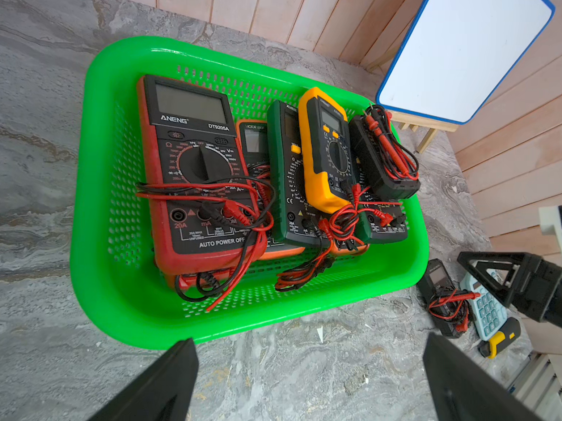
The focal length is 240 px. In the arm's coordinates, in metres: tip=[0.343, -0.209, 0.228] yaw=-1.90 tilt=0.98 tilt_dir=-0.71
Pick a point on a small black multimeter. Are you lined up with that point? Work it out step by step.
Small black multimeter: pixel (444, 299)
Spot straight below the gripper: (238, 335)
Offset right in the picture ≈ 0.348 m
Offset up in the picture ≈ 0.040 m
Picture right, in the arm's axes = (cos(yaw), sin(yaw)) = (cos(-1.90), sin(-1.90)) = (-0.323, -0.946)
Picture up, in the arm's axes = (-sin(yaw), cos(yaw)) = (0.946, -0.323)
Move = offset right · picture right + offset up · picture up = 0.348 · (-0.323, -0.946) + 0.040 · (0.946, -0.323) = (-0.075, -0.342) m
Goal = tip + move = (0.343, -0.209) + (-0.075, -0.342) = (0.268, -0.551) m
Distance to move = √((-0.075)² + (-0.342)²) = 0.350 m
Lined up (within 0.02 m)? 0.350 ≥ 0.02, so no
